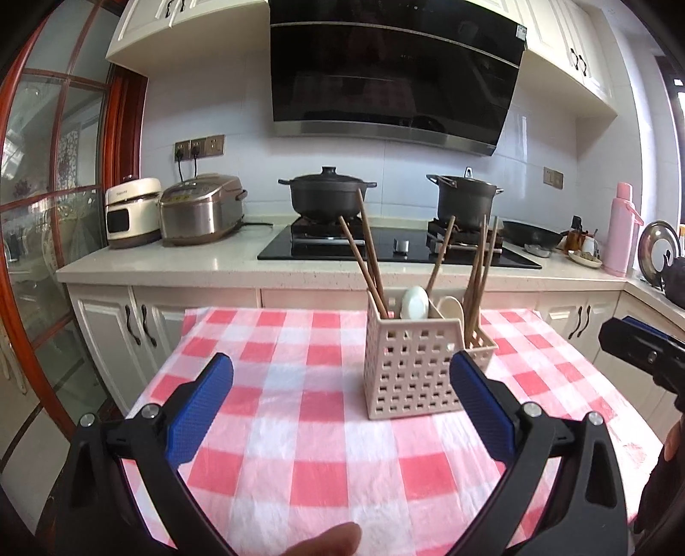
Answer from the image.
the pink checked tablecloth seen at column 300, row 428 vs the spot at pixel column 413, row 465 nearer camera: spot at pixel column 413, row 465
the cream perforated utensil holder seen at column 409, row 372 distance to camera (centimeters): 26.7
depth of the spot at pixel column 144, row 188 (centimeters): 70.4
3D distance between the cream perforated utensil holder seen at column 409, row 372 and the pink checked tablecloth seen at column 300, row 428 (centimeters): 14.7
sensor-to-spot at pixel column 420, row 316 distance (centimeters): 29.0
